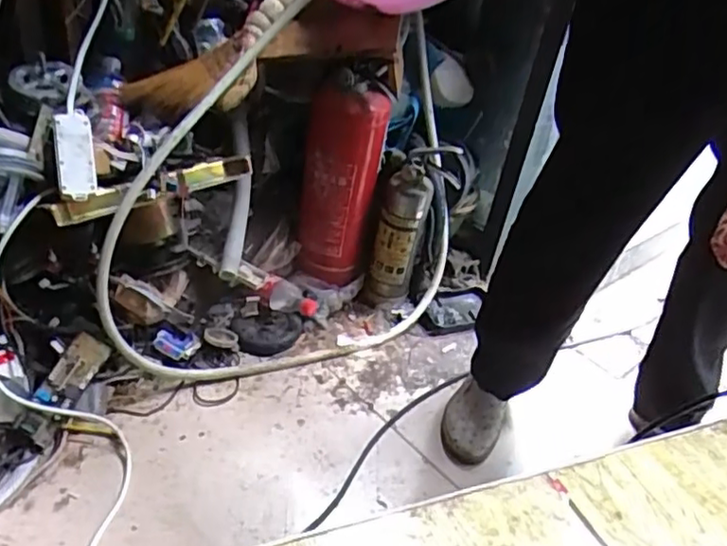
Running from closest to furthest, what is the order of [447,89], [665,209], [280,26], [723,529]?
[723,529] → [280,26] → [447,89] → [665,209]

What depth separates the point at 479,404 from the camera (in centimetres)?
113.5

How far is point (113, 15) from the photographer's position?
3.813ft

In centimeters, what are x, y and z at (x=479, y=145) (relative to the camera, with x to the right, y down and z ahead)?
(26.7, -29.4, 151.6)

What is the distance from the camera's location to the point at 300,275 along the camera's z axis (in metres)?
1.34

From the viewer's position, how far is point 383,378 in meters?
1.21

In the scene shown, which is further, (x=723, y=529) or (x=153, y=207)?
(x=153, y=207)

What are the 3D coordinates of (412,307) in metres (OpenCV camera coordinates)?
(0.101, 0.072, 1.366)

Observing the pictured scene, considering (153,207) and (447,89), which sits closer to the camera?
(153,207)

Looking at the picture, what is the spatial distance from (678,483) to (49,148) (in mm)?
922

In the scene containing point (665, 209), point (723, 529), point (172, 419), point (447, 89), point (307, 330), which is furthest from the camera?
point (665, 209)

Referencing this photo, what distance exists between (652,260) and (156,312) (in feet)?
4.28

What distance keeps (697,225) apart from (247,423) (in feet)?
2.49

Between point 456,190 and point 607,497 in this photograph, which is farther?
point 456,190

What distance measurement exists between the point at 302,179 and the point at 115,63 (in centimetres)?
40.0

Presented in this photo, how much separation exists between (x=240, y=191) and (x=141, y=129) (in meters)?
0.21

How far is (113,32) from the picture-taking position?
1214mm

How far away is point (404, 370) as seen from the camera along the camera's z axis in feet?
4.07

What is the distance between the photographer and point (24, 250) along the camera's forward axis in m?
1.05

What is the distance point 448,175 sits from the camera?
124.7cm

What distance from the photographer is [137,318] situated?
3.587 ft

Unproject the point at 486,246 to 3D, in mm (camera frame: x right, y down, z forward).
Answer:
(282, -60, 1517)

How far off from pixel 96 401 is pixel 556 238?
775 millimetres
